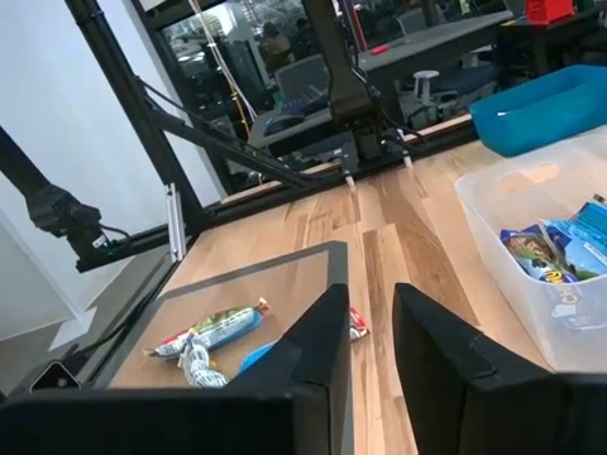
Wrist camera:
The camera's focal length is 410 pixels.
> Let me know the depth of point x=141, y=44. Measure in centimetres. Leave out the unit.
345.7
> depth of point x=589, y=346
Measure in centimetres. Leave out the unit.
24.6
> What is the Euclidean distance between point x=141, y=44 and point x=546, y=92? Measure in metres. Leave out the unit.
3.539
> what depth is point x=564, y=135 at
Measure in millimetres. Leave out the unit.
572
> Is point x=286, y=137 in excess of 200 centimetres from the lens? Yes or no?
no
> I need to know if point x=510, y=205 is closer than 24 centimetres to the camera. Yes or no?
no
